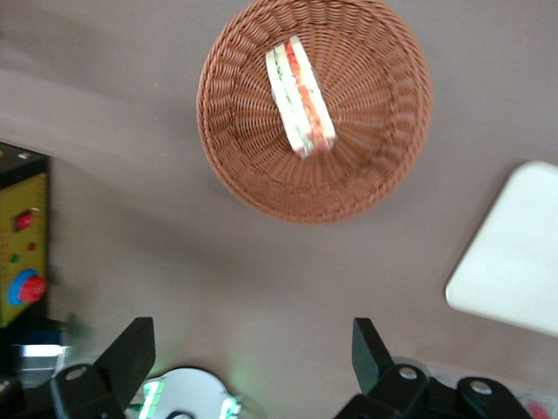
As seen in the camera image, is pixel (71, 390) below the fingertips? Yes.
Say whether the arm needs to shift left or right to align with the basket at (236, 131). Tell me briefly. Confirmed: left.
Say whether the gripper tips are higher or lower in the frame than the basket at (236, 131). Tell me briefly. In the frame, the gripper tips appear lower than the basket at (236, 131).
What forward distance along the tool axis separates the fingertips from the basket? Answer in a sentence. It's 34.4 cm.
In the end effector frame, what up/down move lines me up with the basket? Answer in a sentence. Shift 11.5 cm up to line up.
